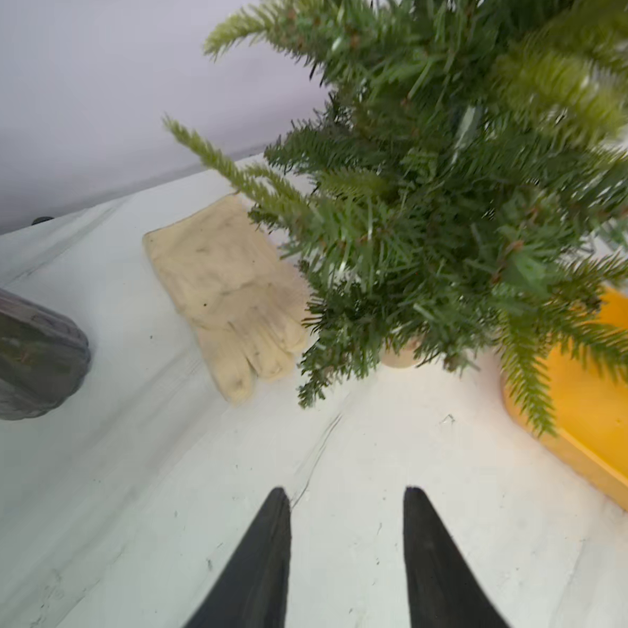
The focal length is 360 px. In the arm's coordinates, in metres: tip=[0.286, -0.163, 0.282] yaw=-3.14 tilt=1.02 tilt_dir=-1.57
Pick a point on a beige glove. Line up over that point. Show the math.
Beige glove: pixel (232, 289)
Going straight down, the gripper lands at: (351, 530)
Offset right in the picture ≈ -0.144 m
Offset up in the picture ≈ 0.231 m
Picture right, in the arm's axes = (cos(yaw), sin(yaw)) = (cos(-3.14), sin(-3.14)) = (-1.000, -0.002)
Picture up, in the arm's axes = (-sin(yaw), cos(yaw)) = (0.002, -1.000)
Move = offset right * picture right + offset up * picture up = -0.144 * (-1.000, -0.002) + 0.231 * (0.002, -1.000) = (0.144, -0.231) m
Goal = tip + move = (0.286, -0.163) + (0.144, -0.231) = (0.430, -0.394) m
Length of the move = sqrt(0.144^2 + (-0.231)^2) = 0.272 m
Already lined up (within 0.02 m)? 0.272 >= 0.02, so no
